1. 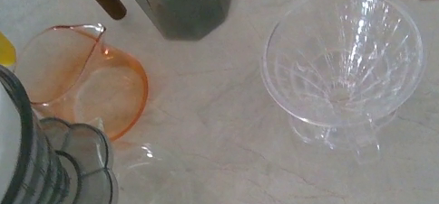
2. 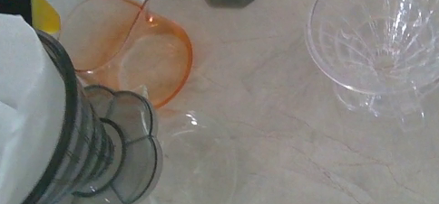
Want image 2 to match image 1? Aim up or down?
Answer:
Up
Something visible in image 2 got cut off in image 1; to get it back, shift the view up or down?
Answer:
Down
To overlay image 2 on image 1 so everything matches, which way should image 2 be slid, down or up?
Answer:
Down
